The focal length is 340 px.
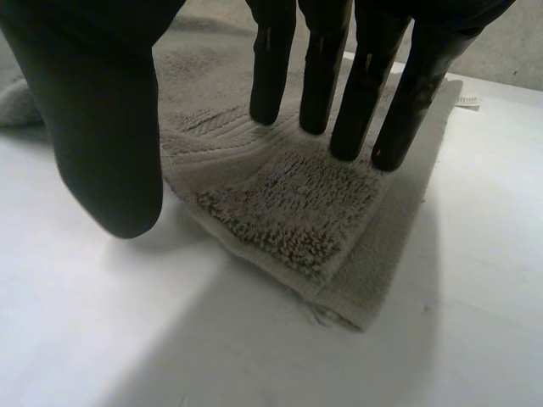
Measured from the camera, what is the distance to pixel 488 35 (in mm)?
497

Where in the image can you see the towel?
(297, 213)

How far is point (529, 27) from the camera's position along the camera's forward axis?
0.474 metres

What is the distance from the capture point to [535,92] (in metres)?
0.485

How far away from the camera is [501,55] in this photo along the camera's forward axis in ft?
1.644
